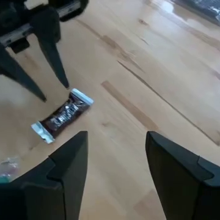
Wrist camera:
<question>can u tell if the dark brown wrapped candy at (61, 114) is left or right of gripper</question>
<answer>Should be left.</answer>
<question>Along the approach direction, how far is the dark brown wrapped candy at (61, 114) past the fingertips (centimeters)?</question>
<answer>13 centimetres from the fingertips.</answer>
